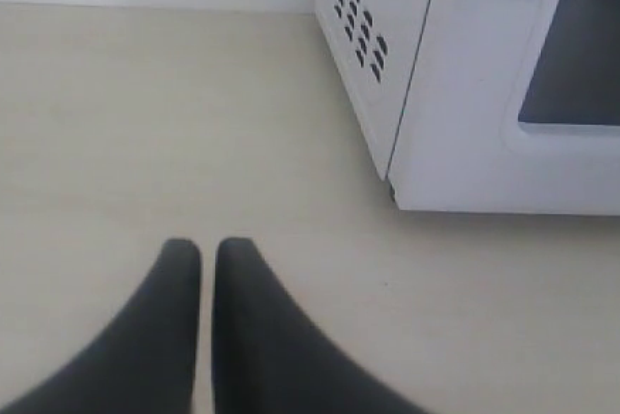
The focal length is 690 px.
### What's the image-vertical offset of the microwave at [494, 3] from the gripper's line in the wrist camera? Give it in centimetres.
0.9 cm up.

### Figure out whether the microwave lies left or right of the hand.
Right.

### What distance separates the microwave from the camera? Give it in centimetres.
Around 33.7 cm.

